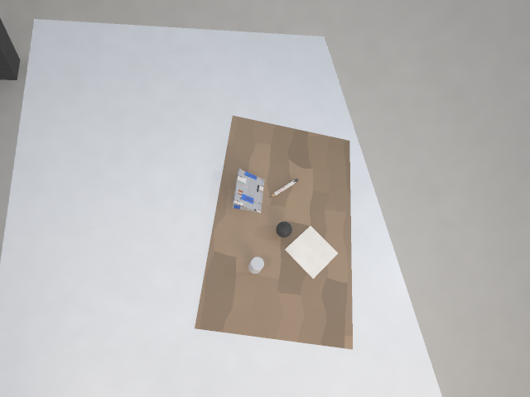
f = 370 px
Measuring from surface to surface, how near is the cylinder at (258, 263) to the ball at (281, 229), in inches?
3.4 inches.
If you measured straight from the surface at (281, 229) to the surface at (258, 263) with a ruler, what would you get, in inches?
4.4 inches.
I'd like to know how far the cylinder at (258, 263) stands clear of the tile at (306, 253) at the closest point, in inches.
3.1 inches.
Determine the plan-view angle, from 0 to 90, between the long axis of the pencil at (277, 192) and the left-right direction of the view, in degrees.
39°.
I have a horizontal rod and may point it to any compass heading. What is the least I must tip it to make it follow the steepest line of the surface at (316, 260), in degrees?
0°.
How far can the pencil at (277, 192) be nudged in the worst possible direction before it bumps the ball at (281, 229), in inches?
3.4 inches.
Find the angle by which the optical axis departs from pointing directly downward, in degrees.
30°.
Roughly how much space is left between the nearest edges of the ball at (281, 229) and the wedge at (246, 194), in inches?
2.4 inches.
